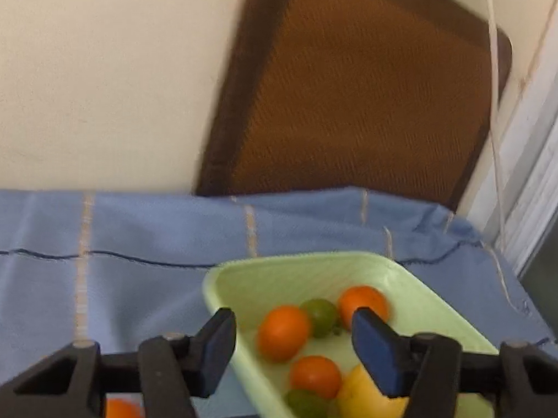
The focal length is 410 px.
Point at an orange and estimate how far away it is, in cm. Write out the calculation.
Pixel: (315, 373)
Edges: (291, 367), (341, 383)
Apparent span = √((341 - 291)² + (383 - 367)²) = 52 px
Physical span ≈ 3.2 cm
Distance = focal length × physical span / apparent span = 410 × 3.2 / 52 = 25.2 cm
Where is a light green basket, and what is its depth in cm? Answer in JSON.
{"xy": [254, 286], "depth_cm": 28.9}
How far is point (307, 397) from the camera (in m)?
0.223
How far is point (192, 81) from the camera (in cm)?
37.5
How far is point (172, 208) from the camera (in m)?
0.394
